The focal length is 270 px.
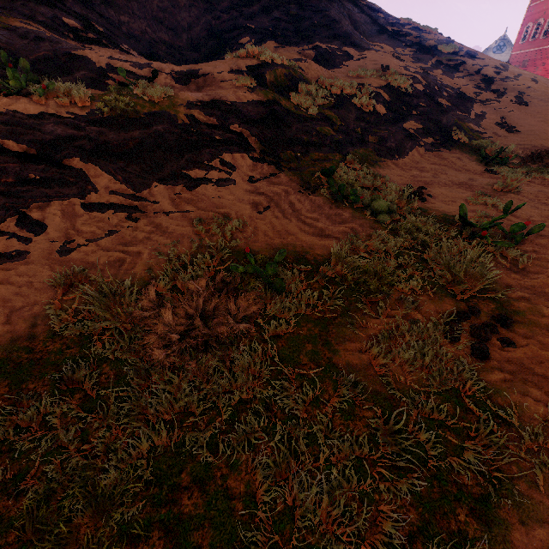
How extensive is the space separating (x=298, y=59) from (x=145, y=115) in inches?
294

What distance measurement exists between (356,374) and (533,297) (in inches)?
95.1

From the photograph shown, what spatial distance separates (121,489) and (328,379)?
148cm

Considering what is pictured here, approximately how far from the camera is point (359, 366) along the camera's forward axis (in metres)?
2.30

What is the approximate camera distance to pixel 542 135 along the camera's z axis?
9.62 meters

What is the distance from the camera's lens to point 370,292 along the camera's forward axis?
10.2 feet

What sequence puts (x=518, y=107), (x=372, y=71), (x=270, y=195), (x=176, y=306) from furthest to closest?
(x=518, y=107), (x=372, y=71), (x=270, y=195), (x=176, y=306)

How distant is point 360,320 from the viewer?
2.72 metres

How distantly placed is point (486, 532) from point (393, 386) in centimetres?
86

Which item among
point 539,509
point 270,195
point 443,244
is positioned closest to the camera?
point 539,509

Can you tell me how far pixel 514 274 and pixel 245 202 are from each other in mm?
3785

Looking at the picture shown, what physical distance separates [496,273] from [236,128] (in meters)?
5.06

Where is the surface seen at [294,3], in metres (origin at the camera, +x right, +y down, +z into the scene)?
(0.89, -11.94, 12.07)

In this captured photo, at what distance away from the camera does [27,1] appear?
6.65m

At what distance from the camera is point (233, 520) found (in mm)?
1475

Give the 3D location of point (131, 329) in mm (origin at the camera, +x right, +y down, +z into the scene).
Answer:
(-1356, 525, 2605)

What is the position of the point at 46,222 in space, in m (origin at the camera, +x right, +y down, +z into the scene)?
(-2.73, -0.62, 3.29)

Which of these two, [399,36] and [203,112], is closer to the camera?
[203,112]

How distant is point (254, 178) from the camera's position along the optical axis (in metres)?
5.00

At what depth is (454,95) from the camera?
11047 mm

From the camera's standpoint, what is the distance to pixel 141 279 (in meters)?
3.06

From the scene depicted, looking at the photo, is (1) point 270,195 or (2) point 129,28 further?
(2) point 129,28

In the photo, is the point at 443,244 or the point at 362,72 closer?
the point at 443,244
